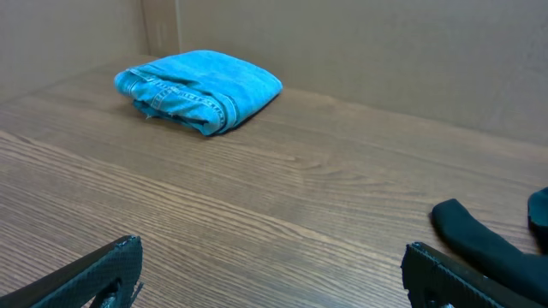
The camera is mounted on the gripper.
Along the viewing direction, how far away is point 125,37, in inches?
approx. 25.3 inches
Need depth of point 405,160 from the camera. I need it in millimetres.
approx. 440 millimetres
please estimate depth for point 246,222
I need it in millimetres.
approx. 306 millimetres
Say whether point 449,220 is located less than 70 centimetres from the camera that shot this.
yes
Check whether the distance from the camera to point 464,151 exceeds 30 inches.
no
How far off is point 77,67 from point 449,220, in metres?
approx. 0.694 metres
